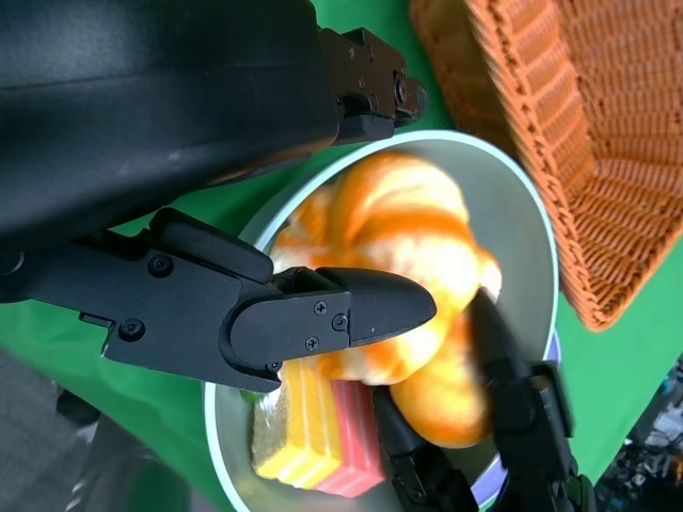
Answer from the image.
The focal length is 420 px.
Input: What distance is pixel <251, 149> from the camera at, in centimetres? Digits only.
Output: 6.8
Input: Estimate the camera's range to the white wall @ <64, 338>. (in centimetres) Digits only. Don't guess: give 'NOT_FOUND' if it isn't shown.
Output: NOT_FOUND
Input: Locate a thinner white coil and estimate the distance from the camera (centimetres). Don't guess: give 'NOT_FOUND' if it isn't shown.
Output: NOT_FOUND
